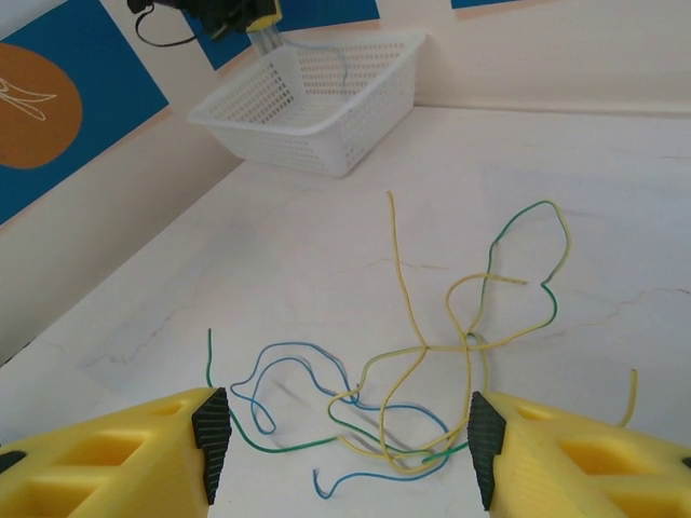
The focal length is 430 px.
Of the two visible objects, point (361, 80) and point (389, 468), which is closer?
point (389, 468)

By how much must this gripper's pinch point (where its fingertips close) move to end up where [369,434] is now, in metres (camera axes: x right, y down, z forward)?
(0.019, 0.104, 0.238)

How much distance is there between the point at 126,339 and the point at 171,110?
0.409 meters

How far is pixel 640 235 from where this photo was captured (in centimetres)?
36.8

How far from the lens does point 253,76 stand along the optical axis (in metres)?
0.724

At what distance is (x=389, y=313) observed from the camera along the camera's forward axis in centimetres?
40.8

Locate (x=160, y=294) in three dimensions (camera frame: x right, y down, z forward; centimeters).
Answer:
(-24.5, 4.7, 56.5)

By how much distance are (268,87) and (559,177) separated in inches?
19.83

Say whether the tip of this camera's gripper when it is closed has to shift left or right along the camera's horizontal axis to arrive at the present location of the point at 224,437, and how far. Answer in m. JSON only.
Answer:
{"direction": "left", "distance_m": 0.028}

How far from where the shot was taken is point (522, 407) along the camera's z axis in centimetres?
8.3

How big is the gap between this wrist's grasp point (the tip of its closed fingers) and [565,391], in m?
0.269

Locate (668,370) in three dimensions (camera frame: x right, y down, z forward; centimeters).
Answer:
(22.3, 7.7, 28.8)

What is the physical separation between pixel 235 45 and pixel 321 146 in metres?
0.394

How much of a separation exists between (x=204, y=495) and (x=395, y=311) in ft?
1.094

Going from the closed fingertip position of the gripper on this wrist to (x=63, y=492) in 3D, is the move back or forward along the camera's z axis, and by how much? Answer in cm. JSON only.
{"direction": "back", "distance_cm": 3.3}

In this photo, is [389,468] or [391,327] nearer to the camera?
[389,468]

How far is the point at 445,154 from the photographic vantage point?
1.820 ft

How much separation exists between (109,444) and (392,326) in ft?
1.101

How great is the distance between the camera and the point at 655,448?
0.068m

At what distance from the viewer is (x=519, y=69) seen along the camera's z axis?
0.555 metres

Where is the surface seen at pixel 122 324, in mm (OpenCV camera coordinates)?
(-288, 85, 549)

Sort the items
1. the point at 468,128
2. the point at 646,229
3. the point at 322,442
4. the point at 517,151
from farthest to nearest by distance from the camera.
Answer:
the point at 468,128 → the point at 517,151 → the point at 646,229 → the point at 322,442

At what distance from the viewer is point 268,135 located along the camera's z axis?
581mm

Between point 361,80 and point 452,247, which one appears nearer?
point 452,247

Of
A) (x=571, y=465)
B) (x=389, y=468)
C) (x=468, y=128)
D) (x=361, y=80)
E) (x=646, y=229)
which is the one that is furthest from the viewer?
(x=361, y=80)

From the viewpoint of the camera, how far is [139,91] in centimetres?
68.3

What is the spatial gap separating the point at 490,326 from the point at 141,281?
0.482 m
